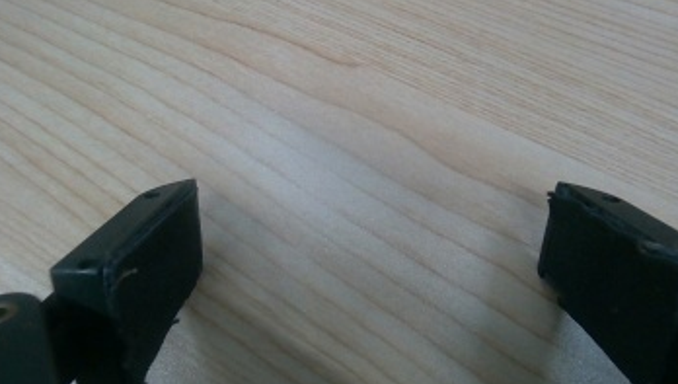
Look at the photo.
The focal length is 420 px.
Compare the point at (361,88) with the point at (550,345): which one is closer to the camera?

The point at (550,345)

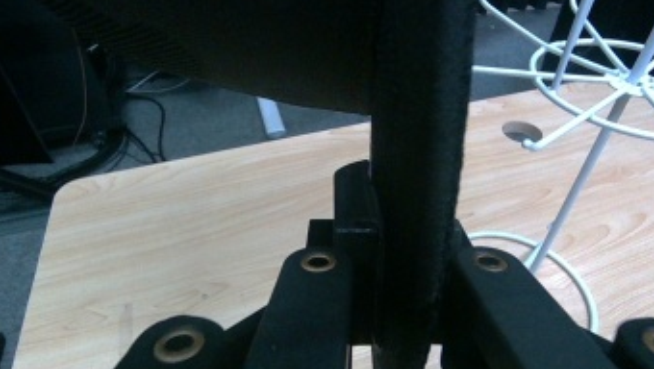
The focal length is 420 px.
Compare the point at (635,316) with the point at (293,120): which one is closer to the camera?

The point at (635,316)

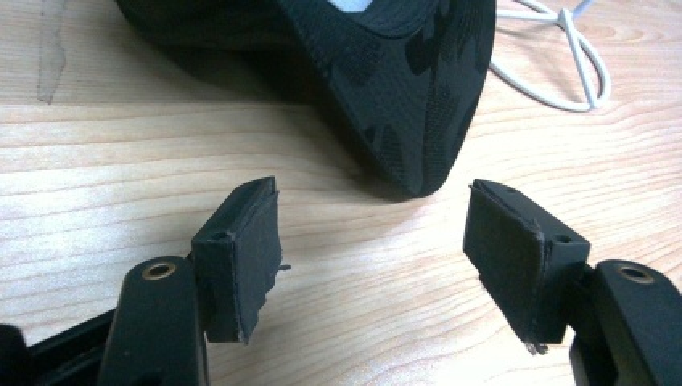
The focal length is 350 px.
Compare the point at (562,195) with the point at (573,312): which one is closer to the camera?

The point at (573,312)

